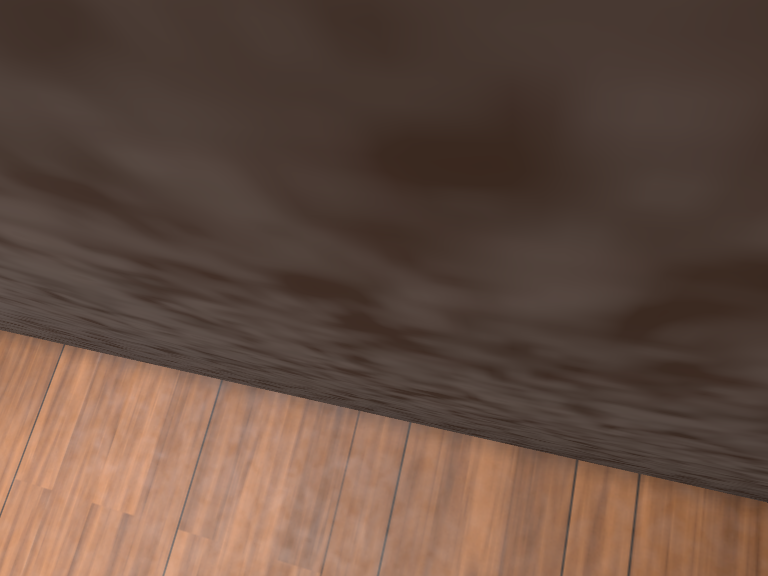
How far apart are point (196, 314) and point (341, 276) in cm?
24.8

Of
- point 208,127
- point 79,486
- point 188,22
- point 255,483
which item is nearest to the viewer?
point 188,22

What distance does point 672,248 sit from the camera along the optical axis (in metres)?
0.145

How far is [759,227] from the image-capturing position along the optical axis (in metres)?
0.125

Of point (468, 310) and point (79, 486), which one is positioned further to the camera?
point (79, 486)

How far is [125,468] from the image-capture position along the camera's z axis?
1518 mm

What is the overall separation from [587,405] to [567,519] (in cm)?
95.4

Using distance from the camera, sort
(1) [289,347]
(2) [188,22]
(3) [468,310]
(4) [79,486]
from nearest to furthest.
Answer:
(2) [188,22] → (3) [468,310] → (1) [289,347] → (4) [79,486]

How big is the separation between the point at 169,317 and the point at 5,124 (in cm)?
36.1

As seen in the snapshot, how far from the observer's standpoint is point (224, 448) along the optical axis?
1478 millimetres

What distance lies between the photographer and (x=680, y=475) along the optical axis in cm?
99.8

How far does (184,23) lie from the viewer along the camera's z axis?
10.3 cm

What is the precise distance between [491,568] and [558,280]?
4.128 feet

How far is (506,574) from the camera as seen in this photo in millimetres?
1258

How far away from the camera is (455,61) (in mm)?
96

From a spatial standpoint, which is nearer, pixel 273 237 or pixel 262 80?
pixel 262 80

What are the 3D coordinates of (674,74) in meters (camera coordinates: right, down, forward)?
(0.044, -0.032, 0.087)

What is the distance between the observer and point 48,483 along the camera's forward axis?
1.552m

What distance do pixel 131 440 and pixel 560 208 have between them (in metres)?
1.630

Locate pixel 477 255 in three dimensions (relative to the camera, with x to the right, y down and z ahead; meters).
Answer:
(0.029, -0.010, 0.182)

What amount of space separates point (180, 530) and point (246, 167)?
1.506 m

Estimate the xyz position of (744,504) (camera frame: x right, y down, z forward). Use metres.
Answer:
(0.753, 0.452, 1.205)

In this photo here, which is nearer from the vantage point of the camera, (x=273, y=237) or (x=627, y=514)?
(x=273, y=237)
